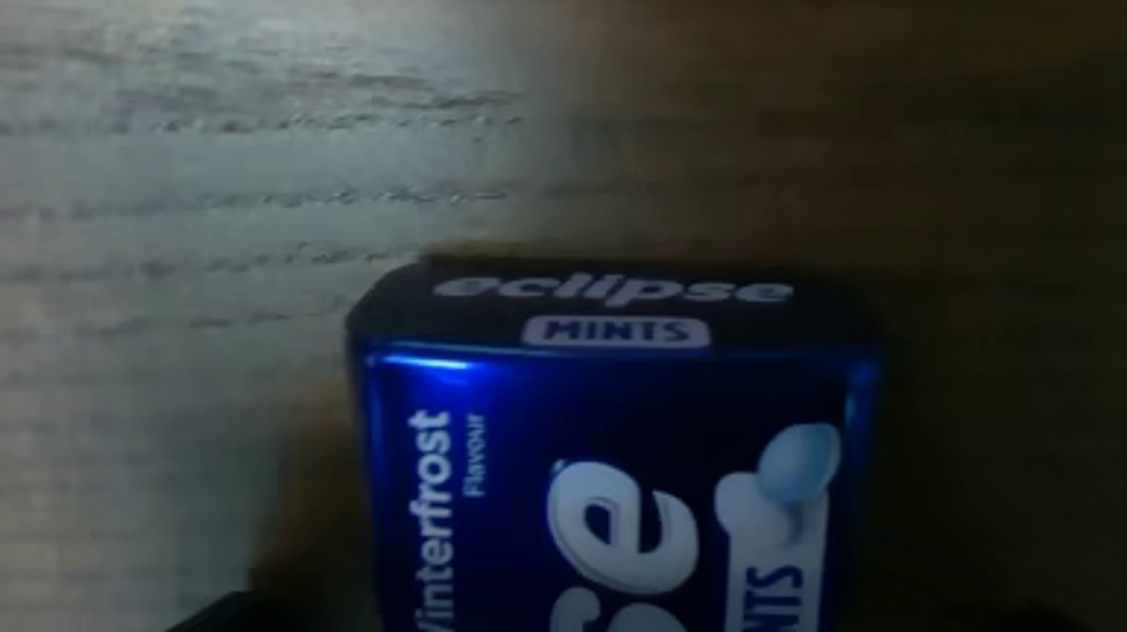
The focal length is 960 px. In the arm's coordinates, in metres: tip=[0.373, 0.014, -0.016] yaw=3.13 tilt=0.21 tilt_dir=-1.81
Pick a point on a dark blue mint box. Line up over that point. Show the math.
Dark blue mint box: pixel (616, 548)
Spot straight below the gripper: (649, 601)
Offset right in the picture ≈ -0.004 m
Offset up in the picture ≈ 0.021 m
Picture right, in the arm's axes = (cos(yaw), sin(yaw)) = (cos(3.13), sin(3.13)) = (-1.000, 0.012)
Picture up, in the arm's axes = (-sin(yaw), cos(yaw)) = (-0.012, -1.000)
Move = offset right * picture right + offset up * picture up = -0.004 * (-1.000, 0.012) + 0.021 * (-0.012, -1.000) = (0.004, -0.021) m
Goal = tip + move = (0.373, 0.014) + (0.004, -0.021) = (0.377, -0.007) m
Distance to move = sqrt(0.004^2 + (-0.021)^2) = 0.021 m
Lined up to begin with (within 0.02 m)? 0.021 >= 0.02, so no
